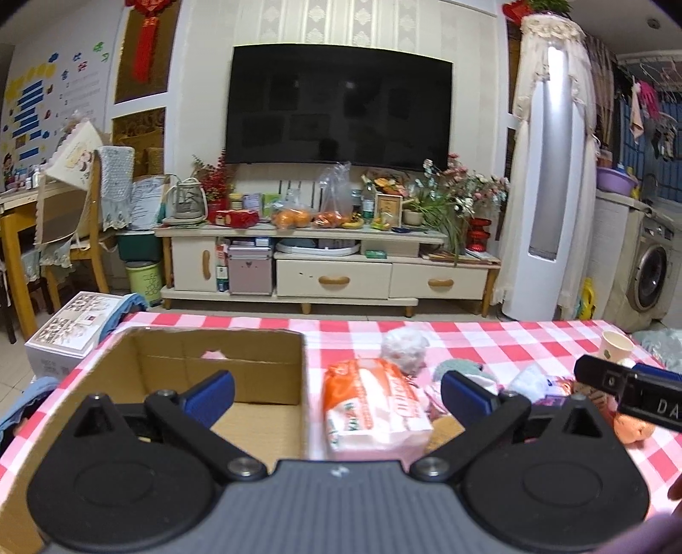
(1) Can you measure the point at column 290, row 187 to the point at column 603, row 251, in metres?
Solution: 1.94 m
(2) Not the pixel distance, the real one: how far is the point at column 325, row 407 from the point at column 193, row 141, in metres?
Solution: 1.65 m
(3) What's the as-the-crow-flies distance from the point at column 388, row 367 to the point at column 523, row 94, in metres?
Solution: 1.64 m
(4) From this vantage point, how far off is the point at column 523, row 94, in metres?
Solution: 1.16 m
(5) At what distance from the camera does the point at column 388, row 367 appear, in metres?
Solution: 0.33 m
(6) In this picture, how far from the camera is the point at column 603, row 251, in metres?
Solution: 1.48 m
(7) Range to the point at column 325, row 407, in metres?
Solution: 0.29 m
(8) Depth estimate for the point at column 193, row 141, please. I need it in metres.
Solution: 1.41 m
